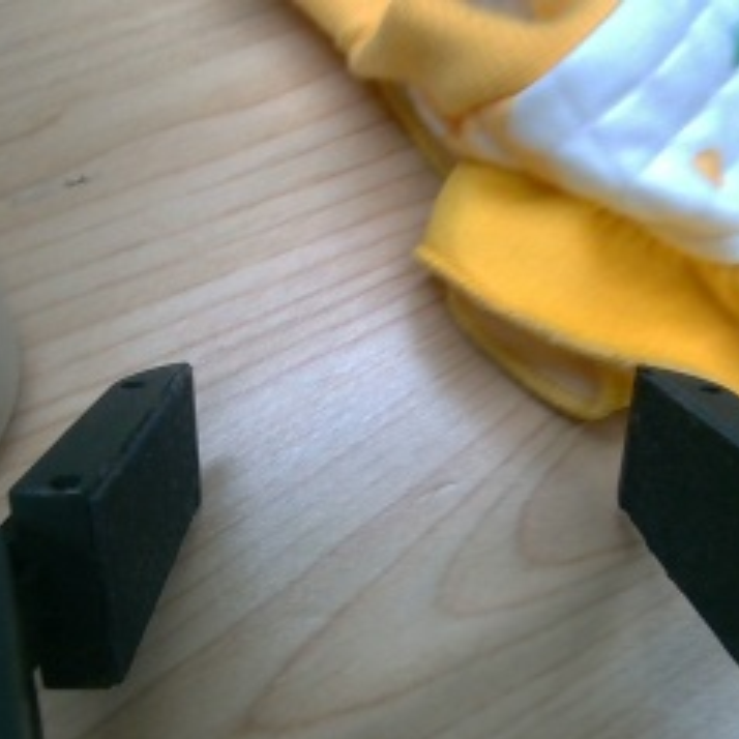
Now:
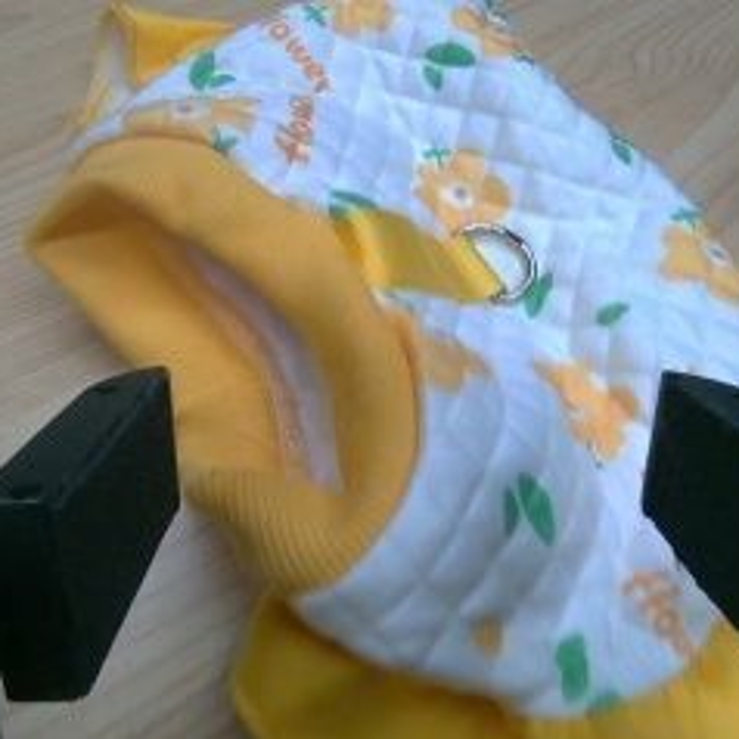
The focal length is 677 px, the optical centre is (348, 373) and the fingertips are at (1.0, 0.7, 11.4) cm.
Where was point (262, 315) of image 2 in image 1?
out of view
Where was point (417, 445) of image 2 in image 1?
out of view
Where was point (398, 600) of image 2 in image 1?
[621, 94]
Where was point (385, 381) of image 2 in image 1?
out of view
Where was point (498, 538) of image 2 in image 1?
[724, 71]
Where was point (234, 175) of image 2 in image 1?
out of view
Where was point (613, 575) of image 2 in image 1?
out of view
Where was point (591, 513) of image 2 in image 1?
out of view
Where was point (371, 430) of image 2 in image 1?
out of view
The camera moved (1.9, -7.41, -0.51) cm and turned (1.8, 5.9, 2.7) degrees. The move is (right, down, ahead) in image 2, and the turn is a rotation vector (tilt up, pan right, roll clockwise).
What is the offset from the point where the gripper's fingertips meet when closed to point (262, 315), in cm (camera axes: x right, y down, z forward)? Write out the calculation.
Match in image 1: out of view, so can't triangulate
Estimated depth ≈ 14.0 cm
Right of the camera = (x - centre x) · depth / focal length = (262 - 348) · 14.0 / 677 = -1.8 cm
Down from the camera = (y - centre y) · depth / focal length = (315 - 373) · 14.0 / 677 = -1.2 cm
From the fingertips = (right, down, depth) - fingertips = (-1.8, -1.2, 14.0) - (1.0, 0.7, 11.4) = (-2.8, -1.9, 2.6) cm
Between the fingers? no
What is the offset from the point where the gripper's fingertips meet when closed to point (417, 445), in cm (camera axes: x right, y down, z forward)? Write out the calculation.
Match in image 1: out of view, so can't triangulate
Estimated depth ≈ 11.3 cm
Right of the camera = (x - centre x) · depth / focal length = (417 - 348) · 11.3 / 677 = 1.2 cm
Down from the camera = (y - centre y) · depth / focal length = (445 - 373) · 11.3 / 677 = 1.2 cm
From the fingertips = (right, down, depth) - fingertips = (1.2, 1.2, 11.3) - (1.0, 0.7, 11.4) = (0.2, 0.5, -0.1) cm
Between the fingers? yes
